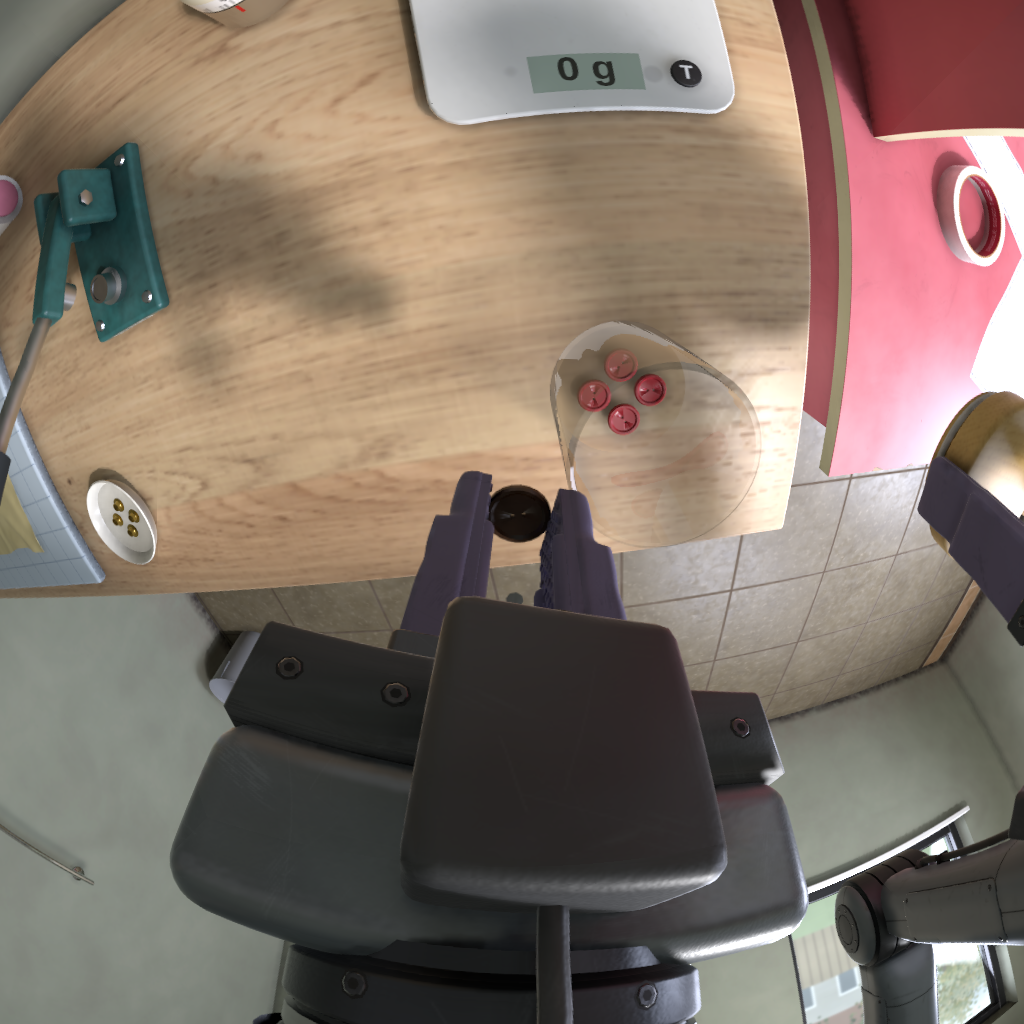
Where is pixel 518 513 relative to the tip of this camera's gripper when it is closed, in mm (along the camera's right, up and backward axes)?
(0, 0, 3)

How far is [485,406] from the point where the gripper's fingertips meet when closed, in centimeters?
14.0

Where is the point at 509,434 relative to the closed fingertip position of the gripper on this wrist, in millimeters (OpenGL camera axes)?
(-4, 51, -132)

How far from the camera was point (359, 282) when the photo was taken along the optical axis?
235 mm

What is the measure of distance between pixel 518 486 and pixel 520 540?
0.021m

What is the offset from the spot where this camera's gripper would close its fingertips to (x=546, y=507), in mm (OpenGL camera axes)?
(10, 2, 6)

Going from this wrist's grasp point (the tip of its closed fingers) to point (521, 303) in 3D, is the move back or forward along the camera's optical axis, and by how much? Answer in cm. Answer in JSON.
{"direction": "forward", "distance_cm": 8.6}

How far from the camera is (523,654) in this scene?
0.161 ft

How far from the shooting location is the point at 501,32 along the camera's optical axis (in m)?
0.139

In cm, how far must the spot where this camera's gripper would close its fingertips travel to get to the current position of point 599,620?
10.3

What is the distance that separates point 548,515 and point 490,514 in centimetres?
2.0

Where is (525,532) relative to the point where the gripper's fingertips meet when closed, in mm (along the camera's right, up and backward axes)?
(3, -6, -1)

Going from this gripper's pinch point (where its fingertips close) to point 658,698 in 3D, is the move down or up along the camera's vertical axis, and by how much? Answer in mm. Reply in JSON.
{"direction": "down", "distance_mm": 21}

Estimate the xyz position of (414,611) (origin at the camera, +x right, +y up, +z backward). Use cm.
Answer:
(-2.1, -2.1, -9.2)

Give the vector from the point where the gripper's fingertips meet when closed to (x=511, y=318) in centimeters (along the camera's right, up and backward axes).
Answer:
(-0.2, 11.4, -9.1)

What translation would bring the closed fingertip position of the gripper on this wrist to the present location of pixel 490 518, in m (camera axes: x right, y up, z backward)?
(-0.009, -0.001, 0.002)

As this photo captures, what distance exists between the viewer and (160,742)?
110.4 centimetres

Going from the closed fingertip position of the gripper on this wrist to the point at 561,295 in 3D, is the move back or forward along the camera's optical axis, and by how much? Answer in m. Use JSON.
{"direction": "forward", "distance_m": 0.082}

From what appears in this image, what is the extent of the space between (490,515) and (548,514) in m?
0.020

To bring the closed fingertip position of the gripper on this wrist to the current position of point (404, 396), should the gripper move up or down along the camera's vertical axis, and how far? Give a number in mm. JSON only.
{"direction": "up", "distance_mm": 74}
